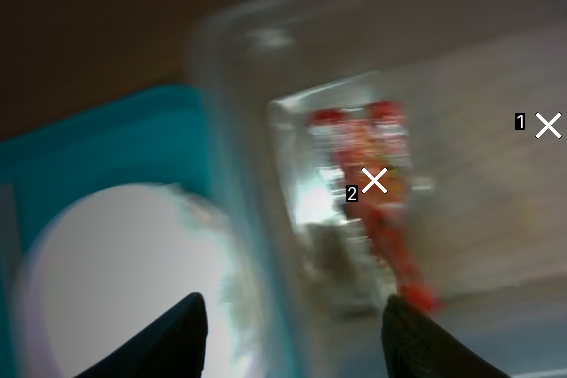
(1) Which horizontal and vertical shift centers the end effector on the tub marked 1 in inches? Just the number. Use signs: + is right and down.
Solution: 6.2, -0.8
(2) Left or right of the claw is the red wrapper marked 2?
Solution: right
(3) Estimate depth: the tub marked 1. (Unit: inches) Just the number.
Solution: 8.2
